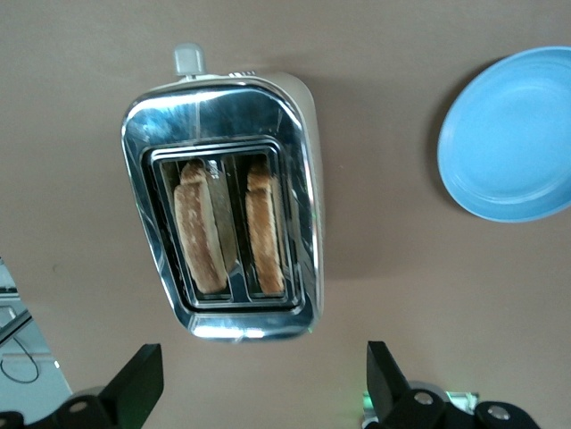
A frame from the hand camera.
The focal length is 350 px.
Is the bread slice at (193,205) too wide to fit in the gripper, which opens to 3 inches? -> No
Horizontal position check: is the blue plate at (504,143) right or left of the bread slice in the image? -> Right
The blue plate at (504,143) stays put; to reach it, must the bread slice move farther from the camera or closer to it? -> Farther
